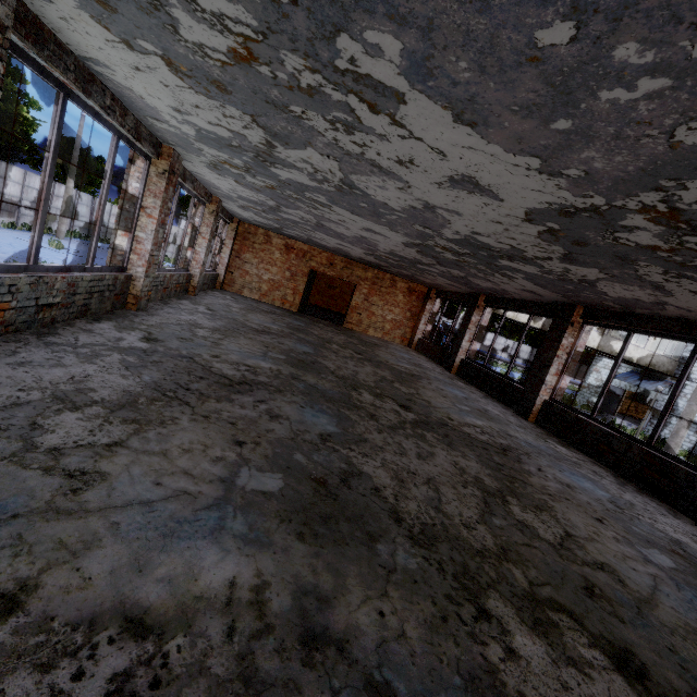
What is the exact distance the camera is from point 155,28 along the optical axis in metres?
2.81

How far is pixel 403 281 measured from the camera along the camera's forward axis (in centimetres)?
1762

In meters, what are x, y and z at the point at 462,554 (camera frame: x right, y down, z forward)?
(0.92, 1.67, 2.82)

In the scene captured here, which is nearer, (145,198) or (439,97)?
(439,97)

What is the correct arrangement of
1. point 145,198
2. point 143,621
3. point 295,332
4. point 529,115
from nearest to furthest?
point 143,621, point 529,115, point 145,198, point 295,332

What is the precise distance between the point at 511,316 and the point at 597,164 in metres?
19.9

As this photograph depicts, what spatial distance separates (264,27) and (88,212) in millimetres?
37266

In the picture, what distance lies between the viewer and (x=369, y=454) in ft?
13.4

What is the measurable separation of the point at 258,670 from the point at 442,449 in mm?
3912

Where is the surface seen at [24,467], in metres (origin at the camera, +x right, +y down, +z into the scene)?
(-2.07, 0.76, 2.23)

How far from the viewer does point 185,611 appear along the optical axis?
1.69 meters

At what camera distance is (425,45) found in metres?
2.05

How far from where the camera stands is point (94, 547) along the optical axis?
6.11 feet

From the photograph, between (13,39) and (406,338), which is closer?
(13,39)

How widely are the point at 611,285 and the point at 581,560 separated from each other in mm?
4613

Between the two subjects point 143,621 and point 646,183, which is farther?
point 646,183

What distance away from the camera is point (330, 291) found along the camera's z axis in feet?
85.5

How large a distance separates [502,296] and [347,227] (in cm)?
633

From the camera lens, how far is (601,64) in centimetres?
179

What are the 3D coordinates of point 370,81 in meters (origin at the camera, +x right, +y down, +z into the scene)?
(0.16, -1.96, 2.55)

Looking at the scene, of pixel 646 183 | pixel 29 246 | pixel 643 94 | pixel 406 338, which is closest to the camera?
pixel 643 94

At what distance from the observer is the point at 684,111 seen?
75.0 inches

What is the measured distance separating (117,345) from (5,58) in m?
3.09
